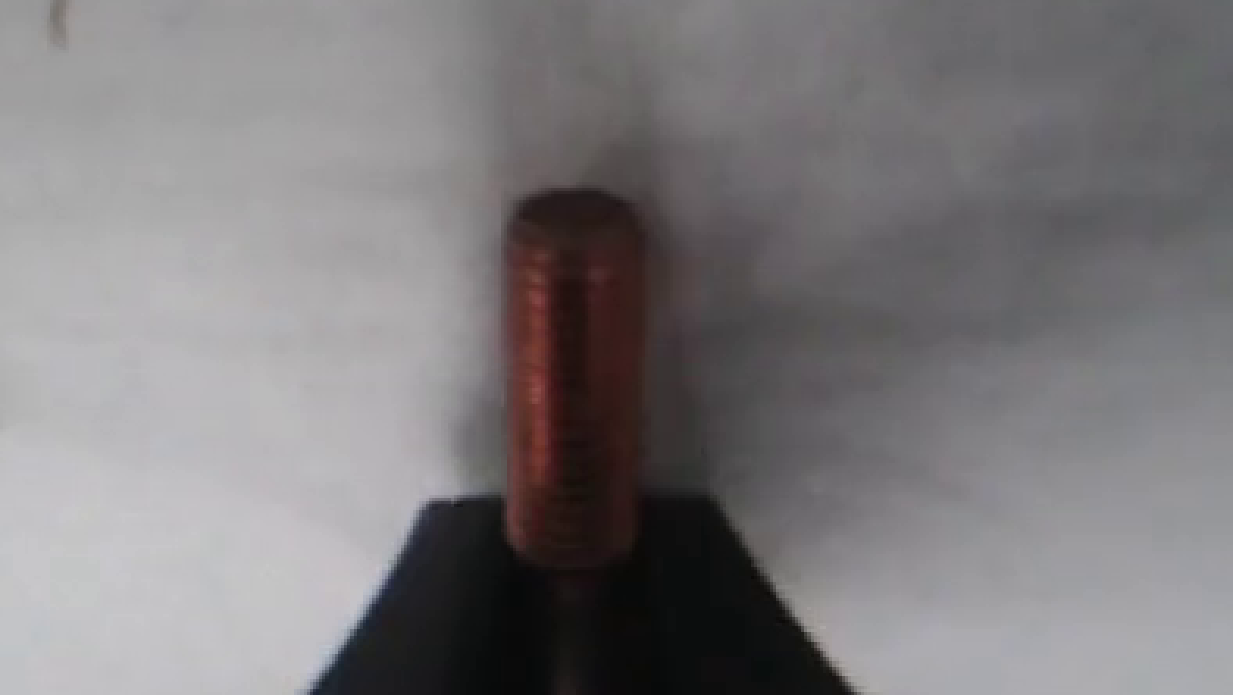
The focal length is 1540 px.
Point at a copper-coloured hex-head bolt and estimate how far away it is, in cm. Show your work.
Position in the image: (574, 264)
Endpoints: (574, 189), (574, 568)
Apparent size = 568 − 189 = 379 px
Actual size ≈ 2.6 cm
Distance from the camera = focal length × actual size / apparent size = 1540 × 2.6 / 379 = 10.6 cm
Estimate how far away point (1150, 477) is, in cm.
11.3
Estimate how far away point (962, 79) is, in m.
0.095
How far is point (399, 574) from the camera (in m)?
0.101
